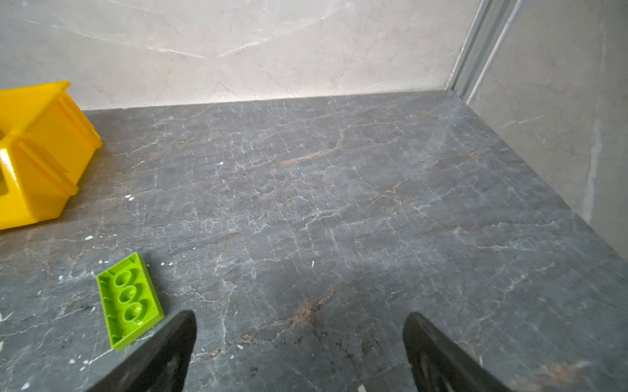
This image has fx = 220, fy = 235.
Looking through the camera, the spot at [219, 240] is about twenty-one centimetres away.
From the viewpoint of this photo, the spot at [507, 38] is thirty-three centimetres away.
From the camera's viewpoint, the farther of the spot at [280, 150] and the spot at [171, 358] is the spot at [280, 150].
